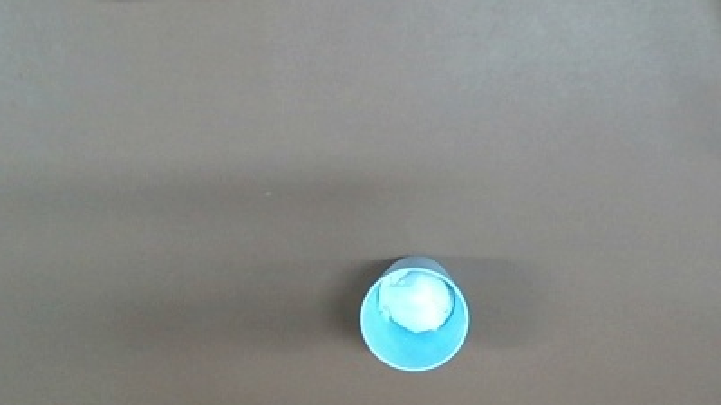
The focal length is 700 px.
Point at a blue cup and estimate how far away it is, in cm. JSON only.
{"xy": [414, 313], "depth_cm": 56.1}
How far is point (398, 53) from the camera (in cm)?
52.5
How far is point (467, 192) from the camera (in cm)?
55.1
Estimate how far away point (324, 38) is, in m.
0.522
